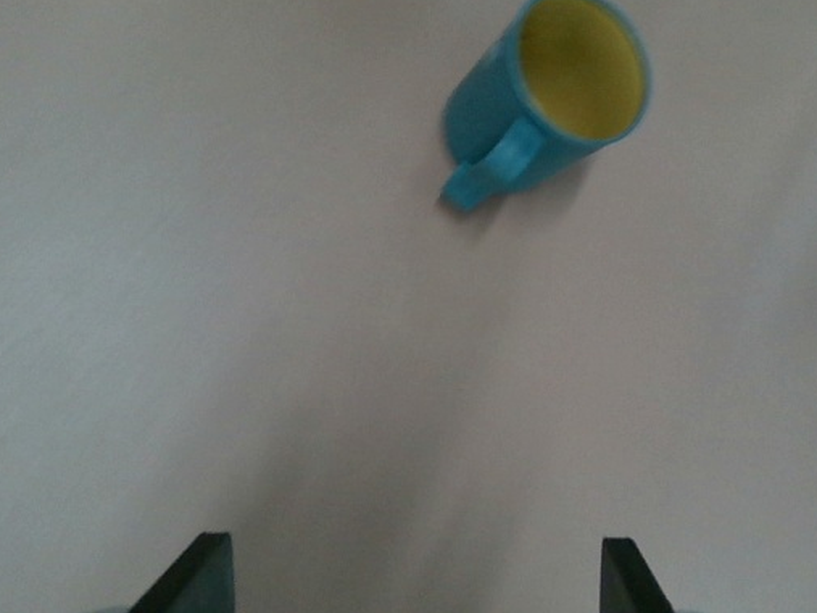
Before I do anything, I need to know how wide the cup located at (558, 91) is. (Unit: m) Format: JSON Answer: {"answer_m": 0.070}
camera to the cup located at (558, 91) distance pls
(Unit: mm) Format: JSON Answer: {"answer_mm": 343}
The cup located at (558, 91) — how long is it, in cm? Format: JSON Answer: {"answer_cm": 11.4}
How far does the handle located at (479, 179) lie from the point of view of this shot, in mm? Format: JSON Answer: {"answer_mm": 322}
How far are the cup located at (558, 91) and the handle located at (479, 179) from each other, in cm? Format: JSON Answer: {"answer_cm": 7.2}
